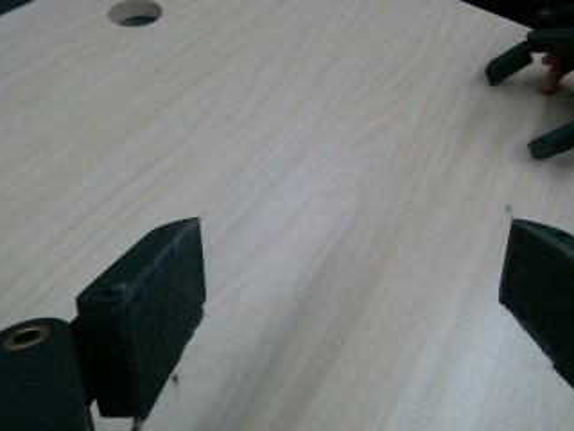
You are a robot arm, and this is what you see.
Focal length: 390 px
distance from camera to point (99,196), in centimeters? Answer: 27.4
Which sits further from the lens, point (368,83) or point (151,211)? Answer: point (368,83)
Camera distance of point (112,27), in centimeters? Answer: 37.8
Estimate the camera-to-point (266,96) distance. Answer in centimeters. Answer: 33.4
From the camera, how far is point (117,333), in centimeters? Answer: 6.7
